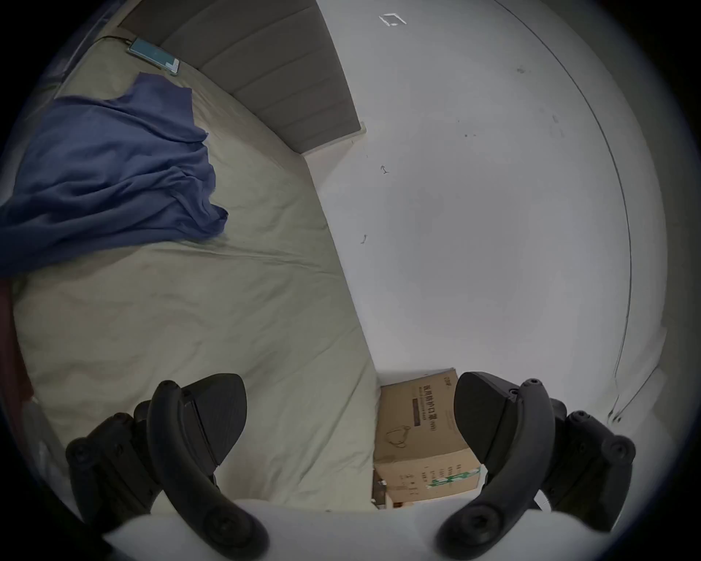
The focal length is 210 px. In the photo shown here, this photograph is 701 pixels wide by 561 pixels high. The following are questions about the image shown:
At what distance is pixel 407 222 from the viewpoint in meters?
1.046

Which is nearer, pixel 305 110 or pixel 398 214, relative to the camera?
pixel 305 110

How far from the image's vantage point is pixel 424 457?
0.634m

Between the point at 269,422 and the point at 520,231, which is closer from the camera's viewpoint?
the point at 269,422

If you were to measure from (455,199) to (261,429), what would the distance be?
1.219m

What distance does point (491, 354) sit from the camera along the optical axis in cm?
108.4

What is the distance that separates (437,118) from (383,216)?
69.2 cm

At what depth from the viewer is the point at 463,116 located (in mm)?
843

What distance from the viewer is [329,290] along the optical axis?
835 millimetres

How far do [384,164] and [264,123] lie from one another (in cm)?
65.0

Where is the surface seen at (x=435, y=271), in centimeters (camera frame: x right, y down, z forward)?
(45.7, -5.6, 106.7)

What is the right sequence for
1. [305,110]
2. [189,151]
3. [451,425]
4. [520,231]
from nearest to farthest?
[189,151] → [305,110] → [451,425] → [520,231]

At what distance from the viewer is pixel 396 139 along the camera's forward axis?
954mm

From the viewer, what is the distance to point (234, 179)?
0.401 meters

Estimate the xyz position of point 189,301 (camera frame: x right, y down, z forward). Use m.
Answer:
(-0.231, 0.029, 0.239)

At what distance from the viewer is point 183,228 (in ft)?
0.790

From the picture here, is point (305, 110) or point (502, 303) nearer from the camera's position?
point (305, 110)

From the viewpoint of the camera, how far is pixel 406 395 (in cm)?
108.7

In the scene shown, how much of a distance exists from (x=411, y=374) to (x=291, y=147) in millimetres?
1475

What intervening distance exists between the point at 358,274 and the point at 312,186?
1.787ft

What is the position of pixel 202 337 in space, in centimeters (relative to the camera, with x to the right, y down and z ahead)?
(-21.5, 8.1, 24.4)

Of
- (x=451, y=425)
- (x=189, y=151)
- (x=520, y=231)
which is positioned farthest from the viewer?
(x=520, y=231)

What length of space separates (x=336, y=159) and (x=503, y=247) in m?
1.071
